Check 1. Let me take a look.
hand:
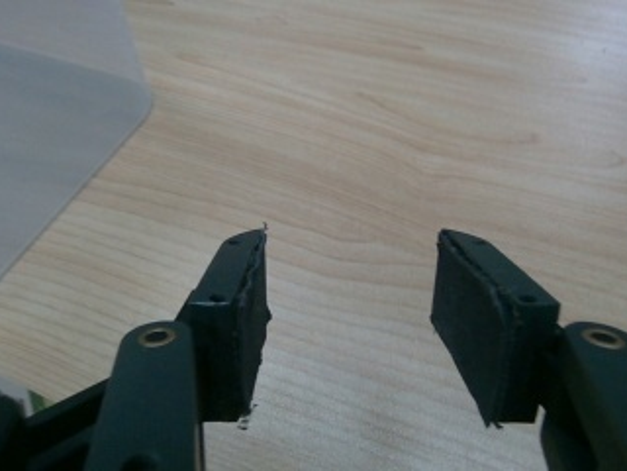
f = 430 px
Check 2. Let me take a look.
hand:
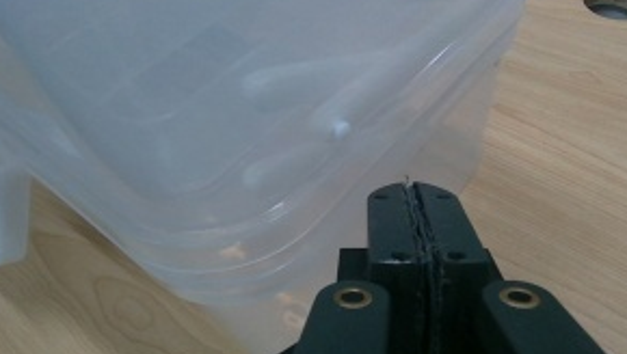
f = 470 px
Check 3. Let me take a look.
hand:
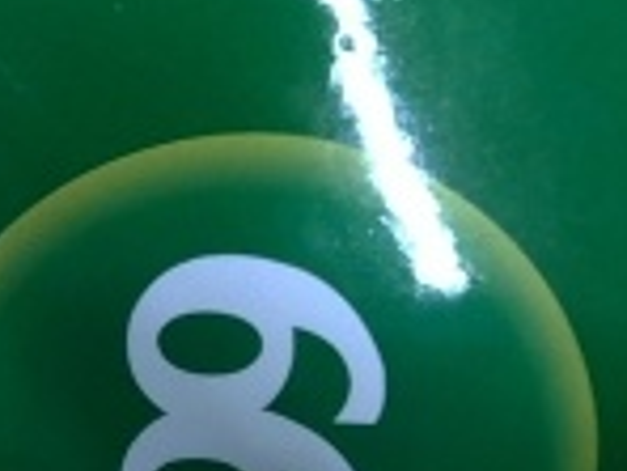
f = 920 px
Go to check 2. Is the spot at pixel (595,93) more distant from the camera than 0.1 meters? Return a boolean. true
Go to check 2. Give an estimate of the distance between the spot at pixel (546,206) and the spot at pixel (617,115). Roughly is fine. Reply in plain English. The spot at pixel (546,206) and the spot at pixel (617,115) sit about 0.09 meters from each other.
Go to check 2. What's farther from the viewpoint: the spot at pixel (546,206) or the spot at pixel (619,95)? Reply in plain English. In terms of distance to the camera, between the spot at pixel (546,206) and the spot at pixel (619,95) the larger belongs to the spot at pixel (619,95).
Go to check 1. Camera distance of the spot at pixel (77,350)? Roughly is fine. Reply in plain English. The picture puts the spot at pixel (77,350) at a depth of 0.16 meters.
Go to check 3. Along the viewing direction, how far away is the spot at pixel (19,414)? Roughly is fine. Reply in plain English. Seen from the camera, the spot at pixel (19,414) lies at a depth of 0.07 meters.
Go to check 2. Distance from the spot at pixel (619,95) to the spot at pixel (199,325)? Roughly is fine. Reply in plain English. The real-world distance between the spot at pixel (199,325) and the spot at pixel (619,95) is approximately 0.28 meters.
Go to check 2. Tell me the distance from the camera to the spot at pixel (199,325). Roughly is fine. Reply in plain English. The spot at pixel (199,325) lies at roughly 0.23 meters from the camera.
